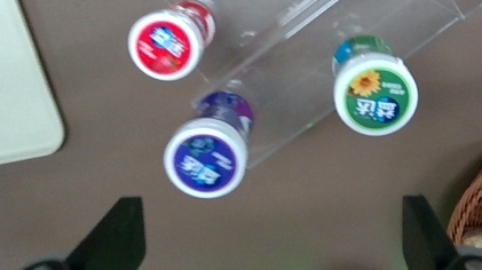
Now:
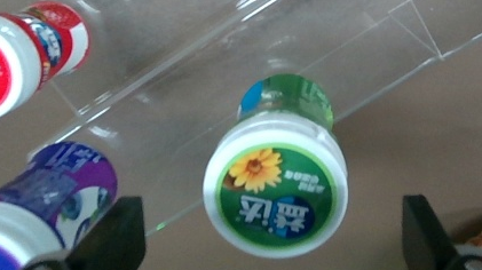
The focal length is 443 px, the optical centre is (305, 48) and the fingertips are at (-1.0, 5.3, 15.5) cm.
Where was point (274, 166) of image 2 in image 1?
[376, 80]
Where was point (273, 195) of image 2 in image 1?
[375, 97]
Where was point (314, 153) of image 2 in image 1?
[398, 71]
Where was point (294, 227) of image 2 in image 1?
[388, 115]
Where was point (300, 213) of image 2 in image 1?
[391, 107]
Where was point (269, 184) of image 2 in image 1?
[373, 91]
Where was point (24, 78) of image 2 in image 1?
[198, 50]
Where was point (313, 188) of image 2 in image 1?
[398, 91]
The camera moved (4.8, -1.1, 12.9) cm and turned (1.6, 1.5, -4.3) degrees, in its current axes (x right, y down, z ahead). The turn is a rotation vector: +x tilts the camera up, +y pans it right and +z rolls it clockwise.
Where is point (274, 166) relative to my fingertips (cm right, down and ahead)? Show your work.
In image 1: (376, 80)
Lens distortion: small
Without the rotation = (376, 80) rotated by (-1.6, -1.5, 4.3) degrees = (361, 97)
Disparity in x = 361 − 274 = 87 px
Pixels from centre = 361 − 305 = 56 px
Depth = (focal length × move right − pixels from centre × move ahead) ÷ disparity = (443 × 4.8 − 56 × 12.9) ÷ 87 = (2126.4 − 722.4) ÷ 87 = 1404 ÷ 87 = 16.1 cm
Right of the camera = (x − centre x) × depth ÷ focal length = (274 − 305) × 16.1 ÷ 443 = -1.1 cm
Down from the camera = (y − centre y) × depth ÷ focal length = (166 − 48) × 16.1 ÷ 443 = 4.3 cm
From the fingertips = (right, down, depth) − fingertips = (-1.1, 4.3, 16.1) − (-1.0, 5.3, 15.5) = (-0.1, -1.0, 0.6) cm
Would the fingertips close on that exact spot? maybe
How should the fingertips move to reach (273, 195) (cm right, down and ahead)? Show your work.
In image 1: (375, 97)
Lens distortion: small
Without the rotation = (375, 97) rotated by (-1.6, -1.5, 4.3) degrees = (359, 114)
Disparity in x = 359 − 273 = 86 px
Pixels from centre = 359 − 305 = 54 px
Depth = (focal length × move right − pixels from centre × move ahead) ÷ disparity = (443 × 4.8 − 54 × 12.9) ÷ 86 = (2126.4 − 696.6) ÷ 86 = 1429.8 ÷ 86 = 16.6 cm
Right of the camera = (x − centre x) × depth ÷ focal length = (273 − 305) × 16.6 ÷ 443 = -1.2 cm
Down from the camera = (y − centre y) × depth ÷ focal length = (195 − 48) × 16.6 ÷ 443 = 5.5 cm
From the fingertips = (right, down, depth) − fingertips = (-1.2, 5.5, 16.6) − (-1.0, 5.3, 15.5) = (-0.2, 0.2, 1.1) cm
Would the fingertips close on that exact spot? maybe
